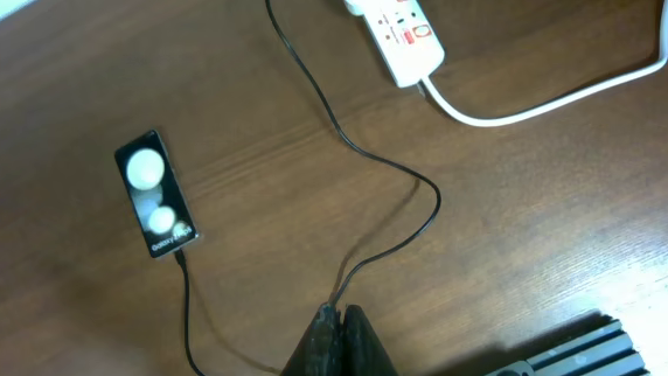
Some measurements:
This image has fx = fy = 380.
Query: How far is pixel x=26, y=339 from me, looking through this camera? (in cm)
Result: Approximately 52.0 centimeters.
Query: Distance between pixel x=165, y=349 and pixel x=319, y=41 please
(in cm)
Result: My estimate is 44.2 centimeters.
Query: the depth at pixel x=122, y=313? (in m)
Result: I'd say 0.498 meters.
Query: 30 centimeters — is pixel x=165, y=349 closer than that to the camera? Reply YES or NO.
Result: NO
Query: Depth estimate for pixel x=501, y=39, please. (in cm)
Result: Approximately 45.5 centimeters.
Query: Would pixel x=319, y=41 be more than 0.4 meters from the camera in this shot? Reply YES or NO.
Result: YES
